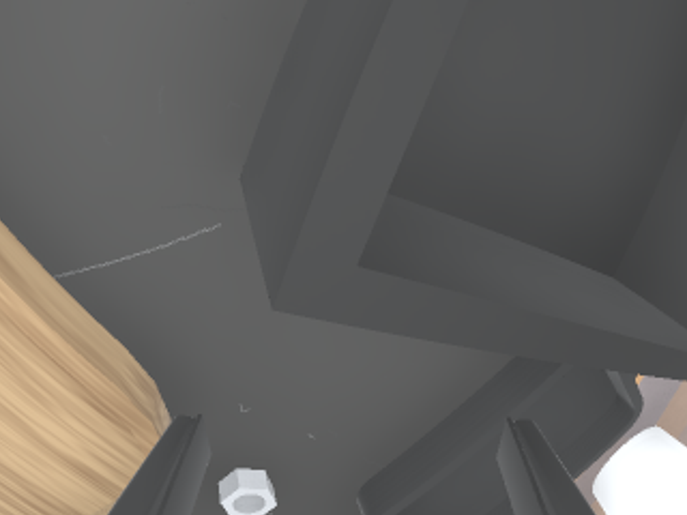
**What is the depth value of the nut at pixel (x=241, y=486)? [inches]**
I'd estimate 5.1 inches.

**Find the distance between the bin at pixel (x=576, y=61) and the camera. [inches]**
Roughly 4.2 inches from the viewpoint.

**is the surface at (x=602, y=423) nearer to camera compared to the surface at (x=78, y=438)
Yes or no?**
No

**How far is the surface at (x=335, y=348) from me, looking through this camera? [inches]**
The camera is 5.0 inches from the surface at (x=335, y=348).

**What's the distance from my viewpoint to the surface at (x=187, y=310)? [inches]**
Looks like 4.3 inches.

**How far does the nut at pixel (x=241, y=486) sit from the bin at pixel (x=576, y=61)? [inches]**
Best guess: 6.1 inches.

**How far off is the surface at (x=554, y=114) from whoever took this picture? [inches]**
Roughly 4.4 inches from the viewpoint.

